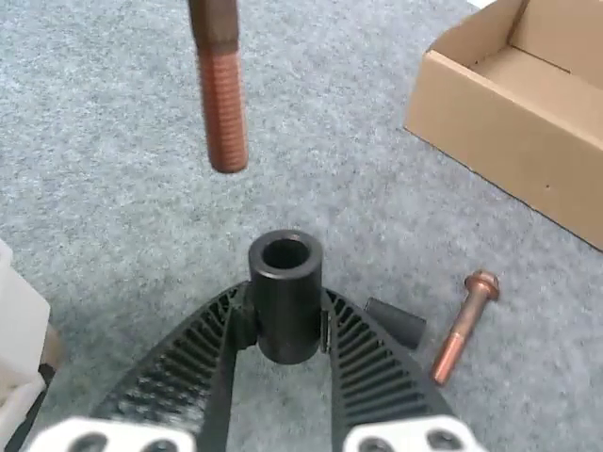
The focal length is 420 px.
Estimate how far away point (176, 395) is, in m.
0.09
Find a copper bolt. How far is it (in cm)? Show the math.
Location: (482, 282)
Endpoints: (431, 369), (491, 273)
Apparent span = √((491 - 431)² + (369 - 273)²) = 113 px
Real span ≈ 6.9 cm
Depth = focal length × real span / apparent span = 420 × 6.9 / 113 = 25.6 cm
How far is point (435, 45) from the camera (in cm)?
31.0
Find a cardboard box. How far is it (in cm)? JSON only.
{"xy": [507, 96], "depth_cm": 27.4}
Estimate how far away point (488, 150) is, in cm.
30.5
